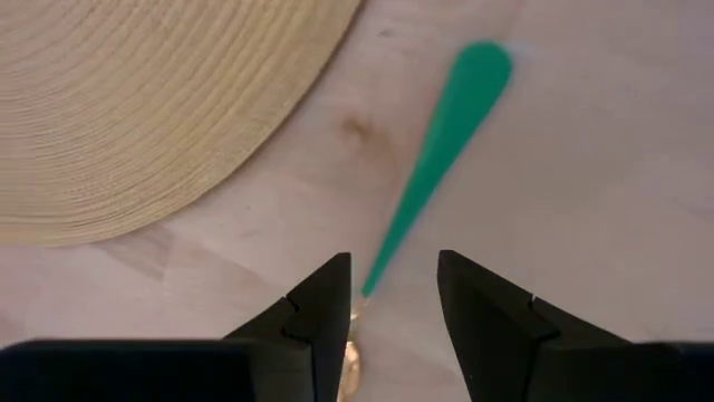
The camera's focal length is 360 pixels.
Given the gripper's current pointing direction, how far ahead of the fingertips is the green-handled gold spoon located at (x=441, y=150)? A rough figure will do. 0.02 metres
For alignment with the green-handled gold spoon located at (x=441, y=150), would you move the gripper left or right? right
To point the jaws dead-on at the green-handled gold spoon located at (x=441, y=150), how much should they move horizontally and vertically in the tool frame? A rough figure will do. right: 0.02 metres; up: 0.03 metres
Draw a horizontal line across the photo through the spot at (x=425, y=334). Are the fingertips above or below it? above
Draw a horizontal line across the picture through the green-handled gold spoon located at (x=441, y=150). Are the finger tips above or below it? below
